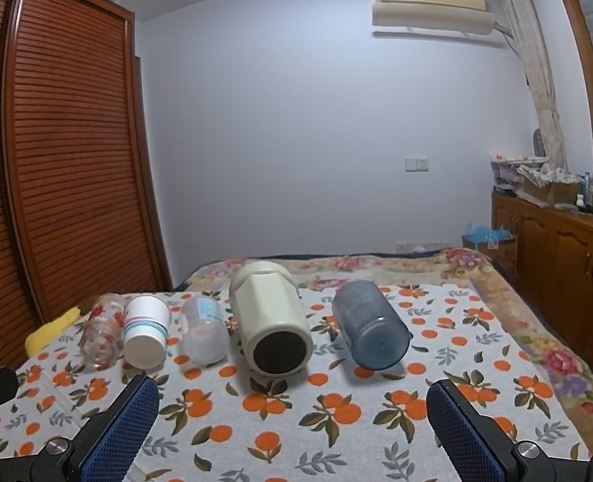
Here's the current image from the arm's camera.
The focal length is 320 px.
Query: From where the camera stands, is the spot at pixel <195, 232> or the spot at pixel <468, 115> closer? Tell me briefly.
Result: The spot at pixel <468, 115>, it seems.
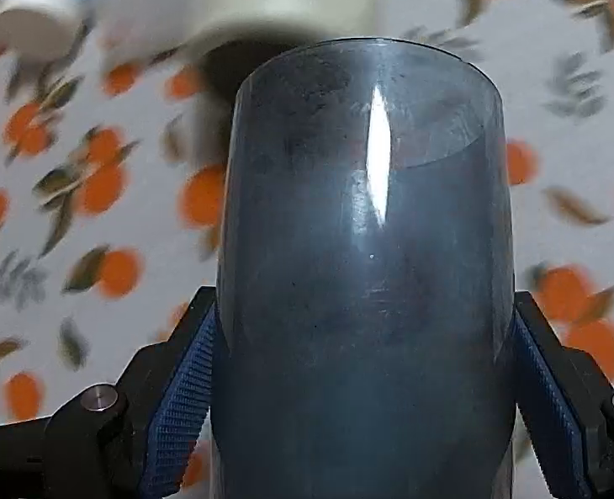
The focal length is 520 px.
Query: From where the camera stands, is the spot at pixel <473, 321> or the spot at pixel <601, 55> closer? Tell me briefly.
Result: The spot at pixel <473, 321>, it seems.
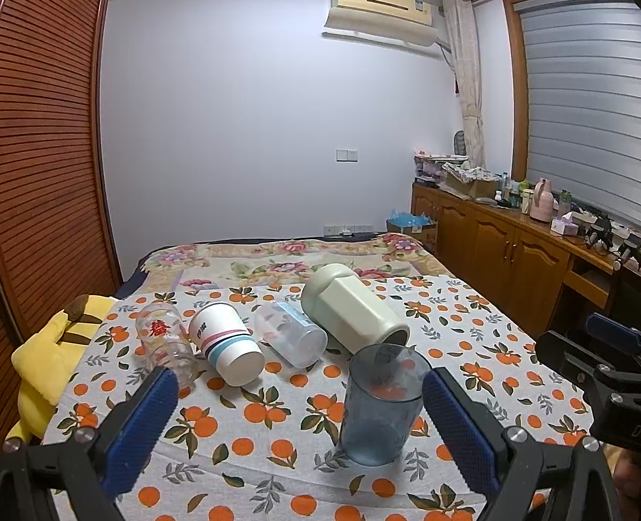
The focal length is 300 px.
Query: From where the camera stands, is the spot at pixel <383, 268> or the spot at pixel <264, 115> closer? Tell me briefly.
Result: The spot at pixel <383, 268>, it seems.
